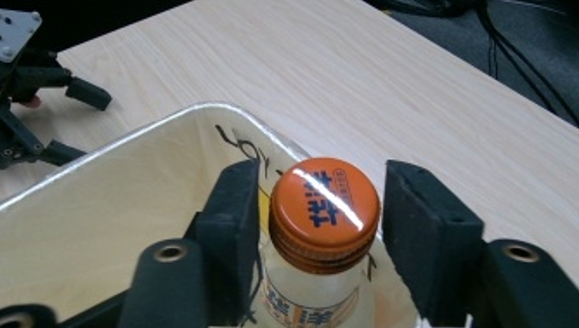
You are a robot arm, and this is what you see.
the orange-capped bottle at x=321, y=205 depth value: 9 cm
the tub at x=52, y=191 depth value: 18 cm
the spot at x=536, y=200 depth value: 34 cm
the spot at x=175, y=202 depth value: 24 cm
